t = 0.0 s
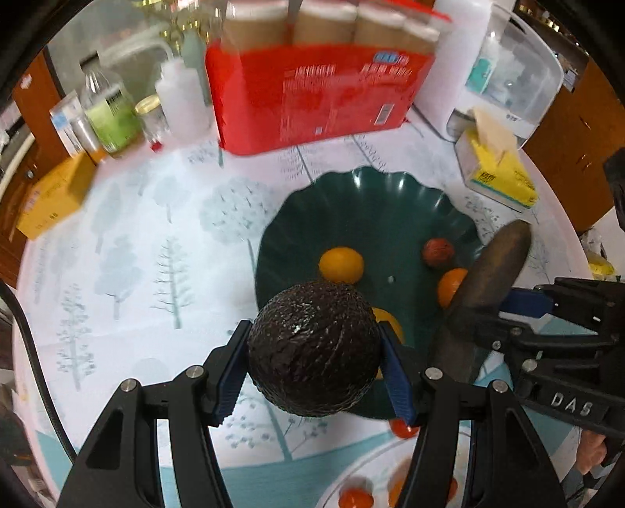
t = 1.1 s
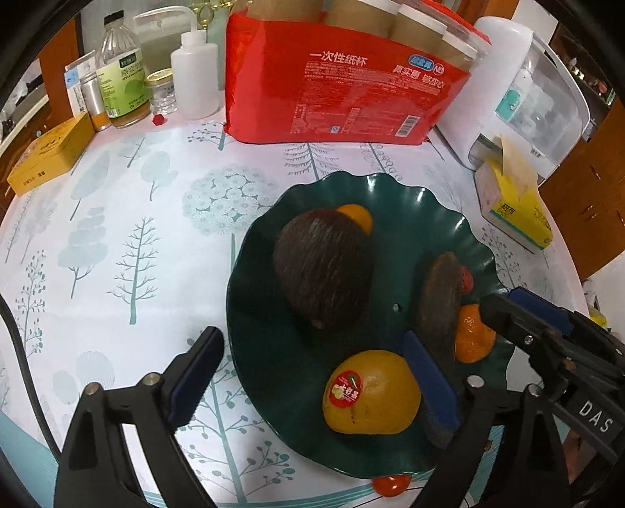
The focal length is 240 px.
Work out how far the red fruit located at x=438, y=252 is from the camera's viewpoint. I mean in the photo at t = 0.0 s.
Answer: 8.0 in, roughly.
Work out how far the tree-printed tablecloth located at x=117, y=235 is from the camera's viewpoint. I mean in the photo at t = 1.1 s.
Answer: I'd estimate 6.4 in.
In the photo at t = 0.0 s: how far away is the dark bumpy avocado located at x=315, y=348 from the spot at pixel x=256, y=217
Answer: That's roughly 7.4 in.
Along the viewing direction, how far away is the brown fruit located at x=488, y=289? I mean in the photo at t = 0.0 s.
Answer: Depth: 4.6 in.
